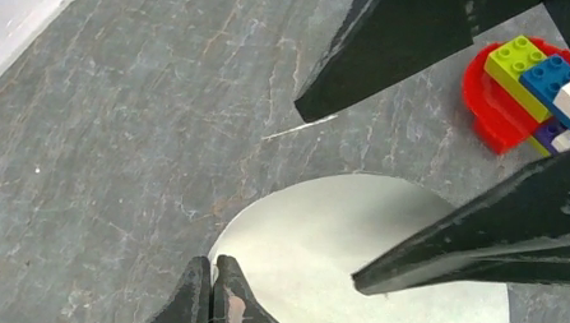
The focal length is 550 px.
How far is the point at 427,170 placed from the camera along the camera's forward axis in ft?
1.541

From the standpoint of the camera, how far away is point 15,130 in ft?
1.745

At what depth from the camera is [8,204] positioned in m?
0.493

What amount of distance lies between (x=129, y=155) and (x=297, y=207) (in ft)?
1.210

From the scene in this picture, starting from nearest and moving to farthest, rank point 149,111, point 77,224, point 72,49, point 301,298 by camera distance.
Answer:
point 301,298
point 77,224
point 149,111
point 72,49

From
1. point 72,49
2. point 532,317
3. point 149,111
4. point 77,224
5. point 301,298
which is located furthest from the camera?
point 72,49

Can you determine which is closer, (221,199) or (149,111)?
(221,199)

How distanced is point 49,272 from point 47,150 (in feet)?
0.414

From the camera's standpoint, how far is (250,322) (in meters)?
0.096

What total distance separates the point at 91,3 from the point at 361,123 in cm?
33.1

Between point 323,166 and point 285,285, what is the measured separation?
0.319 metres

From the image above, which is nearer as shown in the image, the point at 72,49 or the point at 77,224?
the point at 77,224

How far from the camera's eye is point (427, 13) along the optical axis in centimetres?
16.2

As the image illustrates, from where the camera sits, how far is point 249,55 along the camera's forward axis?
1.784 ft

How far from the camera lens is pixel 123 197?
19.10 inches

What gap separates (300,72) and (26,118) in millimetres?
278

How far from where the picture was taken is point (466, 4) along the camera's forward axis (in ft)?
0.539

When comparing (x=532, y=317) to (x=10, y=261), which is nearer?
(x=532, y=317)

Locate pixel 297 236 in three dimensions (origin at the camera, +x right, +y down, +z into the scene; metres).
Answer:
(0.003, 0.023, 0.167)

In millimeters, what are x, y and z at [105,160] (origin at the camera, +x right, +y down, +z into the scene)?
(-170, -1, 505)

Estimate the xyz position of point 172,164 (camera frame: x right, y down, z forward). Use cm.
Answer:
(-10.3, 0.3, 49.6)

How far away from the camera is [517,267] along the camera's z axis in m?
0.151

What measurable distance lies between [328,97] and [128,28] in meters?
0.449
